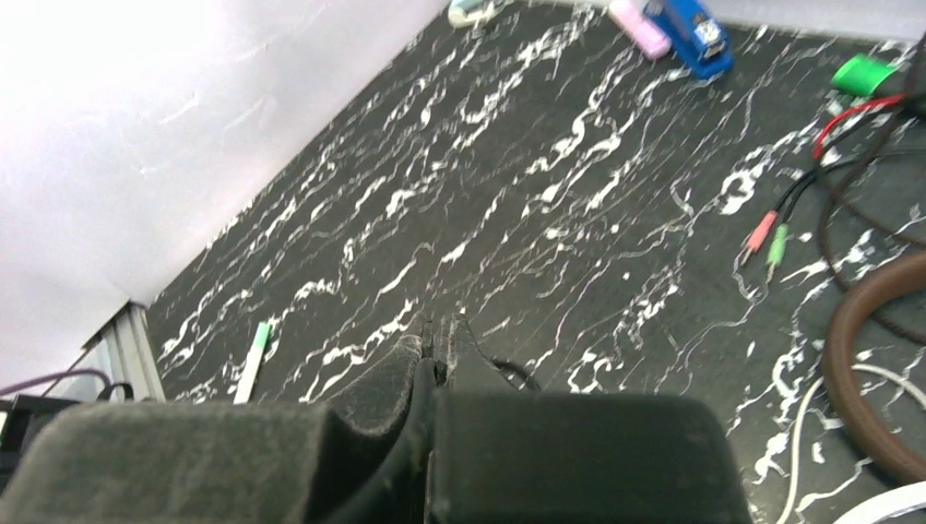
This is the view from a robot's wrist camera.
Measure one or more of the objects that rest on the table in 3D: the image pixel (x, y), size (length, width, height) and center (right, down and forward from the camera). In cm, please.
1. green plastic object: [862, 74], [3.0, 2.8, 1.6], [31.6, -14.4, 37.2] cm

